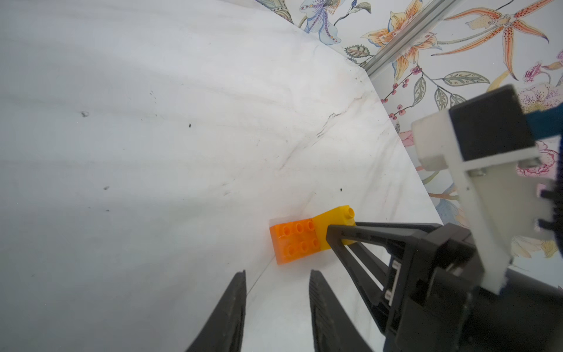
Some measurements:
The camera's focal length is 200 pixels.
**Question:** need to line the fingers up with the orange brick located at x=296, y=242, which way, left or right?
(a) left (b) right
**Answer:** b

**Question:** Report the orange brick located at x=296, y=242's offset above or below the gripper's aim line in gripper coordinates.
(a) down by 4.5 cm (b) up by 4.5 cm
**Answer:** a

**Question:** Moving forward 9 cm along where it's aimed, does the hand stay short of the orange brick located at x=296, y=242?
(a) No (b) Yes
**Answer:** a

